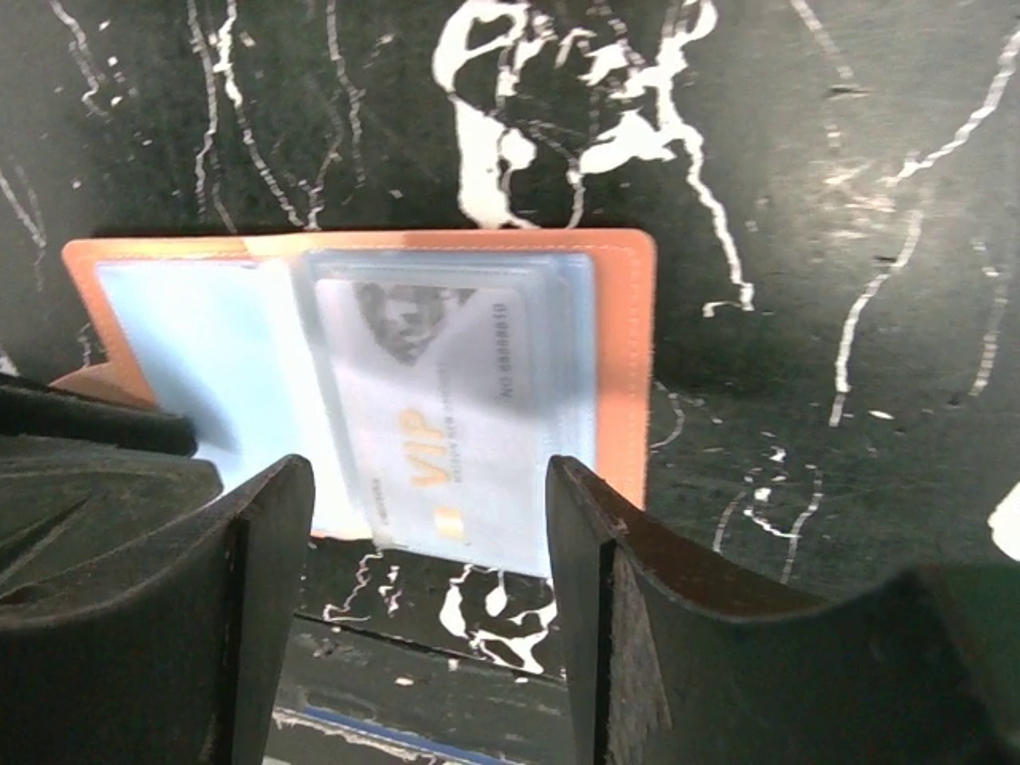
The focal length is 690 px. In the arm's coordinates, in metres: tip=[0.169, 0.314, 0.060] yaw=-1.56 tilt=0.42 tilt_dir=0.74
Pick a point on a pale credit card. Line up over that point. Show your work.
Pale credit card: at (427, 343)
Going straight down, the gripper lands at: (466, 389)
Gap right in the picture: about -0.010 m
Gap up in the picture: about 0.011 m
Picture right, in the arm's axes = (cos(yaw), sin(yaw)) = (cos(-1.56), sin(-1.56)) = (0.011, -1.000)
Picture up, in the arm's axes = (-sin(yaw), cos(yaw)) = (1.000, 0.011)
Move = gap right * picture right + gap up * picture up = -0.010 * (0.011, -1.000) + 0.011 * (1.000, 0.011) = (0.011, 0.010) m
Target = tip + move = (0.169, 0.314) + (0.011, 0.010) = (0.180, 0.324) m
Length of the move = sqrt(0.011^2 + 0.010^2) = 0.015 m
Lined up already (within 0.02 m)? 0.015 < 0.02, so yes
